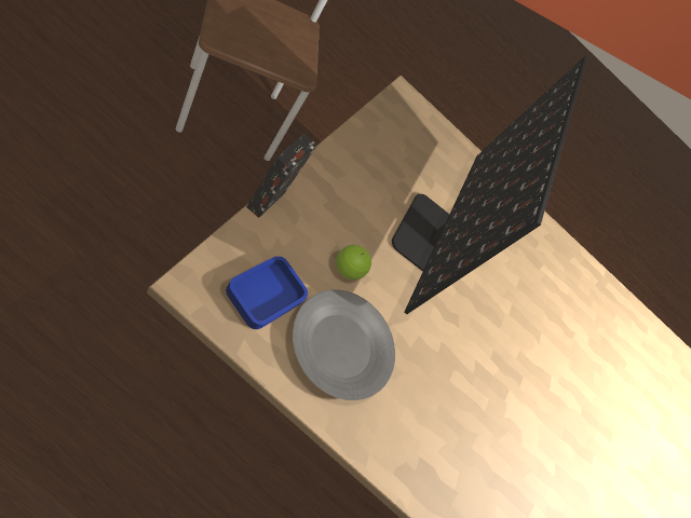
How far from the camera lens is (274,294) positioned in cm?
104.0

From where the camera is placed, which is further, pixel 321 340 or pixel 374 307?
pixel 374 307

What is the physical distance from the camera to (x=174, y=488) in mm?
1541

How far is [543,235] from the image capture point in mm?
1562

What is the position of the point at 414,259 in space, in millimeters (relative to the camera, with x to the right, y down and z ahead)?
(164, 1, 1253)

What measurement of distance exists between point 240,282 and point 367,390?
325 millimetres

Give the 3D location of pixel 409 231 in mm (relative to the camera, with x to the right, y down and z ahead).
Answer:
(158, -68, 1289)

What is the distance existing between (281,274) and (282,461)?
36.06 inches

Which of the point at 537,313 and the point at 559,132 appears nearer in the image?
the point at 559,132

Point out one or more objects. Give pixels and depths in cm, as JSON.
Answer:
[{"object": "monitor", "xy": [490, 196], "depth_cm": 108.7}, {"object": "plate", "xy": [343, 344], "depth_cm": 106.0}, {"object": "tray", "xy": [266, 291], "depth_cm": 103.3}, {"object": "box", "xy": [281, 175], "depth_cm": 99.4}]

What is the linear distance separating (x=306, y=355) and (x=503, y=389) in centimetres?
50.4

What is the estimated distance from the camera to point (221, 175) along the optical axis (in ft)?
7.00

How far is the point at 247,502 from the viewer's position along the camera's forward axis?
1.62 metres

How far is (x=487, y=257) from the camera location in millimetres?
886

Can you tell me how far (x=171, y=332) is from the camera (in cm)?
174.5

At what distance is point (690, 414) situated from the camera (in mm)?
1497

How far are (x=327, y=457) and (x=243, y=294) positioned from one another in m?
1.01

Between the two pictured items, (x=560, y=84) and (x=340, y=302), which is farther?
(x=560, y=84)
